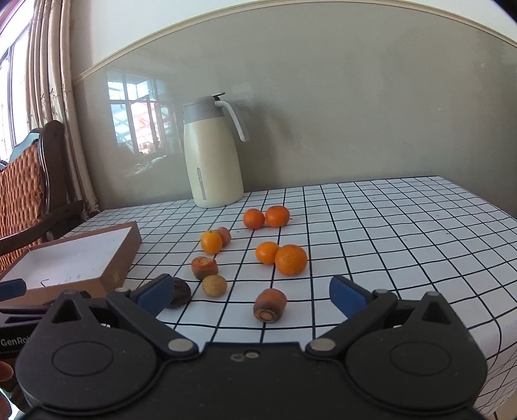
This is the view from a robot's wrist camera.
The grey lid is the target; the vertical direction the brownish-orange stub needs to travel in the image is up.
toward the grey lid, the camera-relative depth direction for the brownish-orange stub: farther
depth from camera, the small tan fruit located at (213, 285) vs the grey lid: closer
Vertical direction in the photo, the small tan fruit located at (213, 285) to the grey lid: up.
